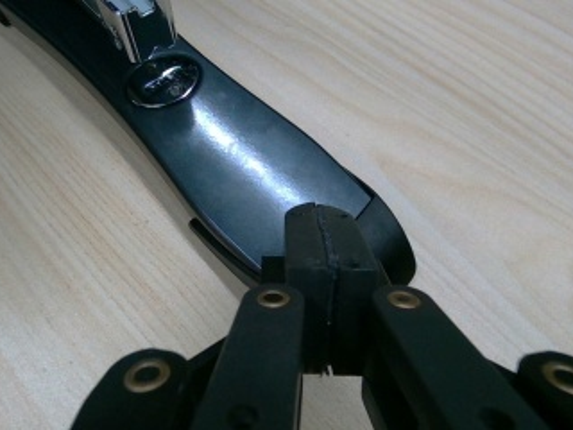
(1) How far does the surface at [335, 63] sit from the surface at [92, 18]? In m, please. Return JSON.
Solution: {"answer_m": 0.099}
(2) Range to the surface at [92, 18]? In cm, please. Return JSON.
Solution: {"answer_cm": 14.7}
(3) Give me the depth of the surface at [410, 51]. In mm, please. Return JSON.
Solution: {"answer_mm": 175}
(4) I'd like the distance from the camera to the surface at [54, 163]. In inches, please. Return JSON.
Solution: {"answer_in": 5.5}
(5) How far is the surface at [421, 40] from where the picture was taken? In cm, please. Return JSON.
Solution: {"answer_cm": 17.9}
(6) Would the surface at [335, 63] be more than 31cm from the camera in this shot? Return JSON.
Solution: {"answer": false}
